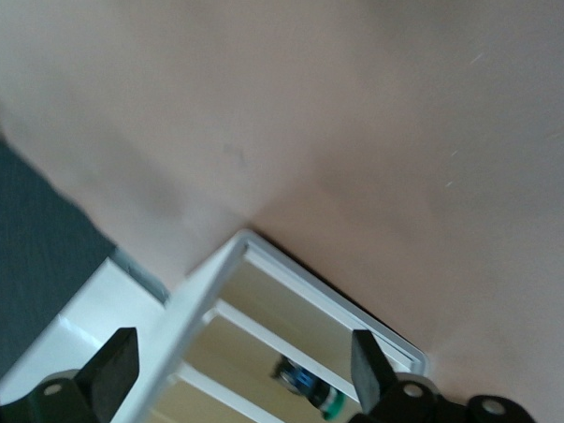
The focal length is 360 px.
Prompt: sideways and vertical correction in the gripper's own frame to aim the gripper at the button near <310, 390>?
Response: Move the gripper 56 millimetres right and 150 millimetres down.

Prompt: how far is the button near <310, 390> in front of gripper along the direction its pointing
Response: About 213 millimetres.

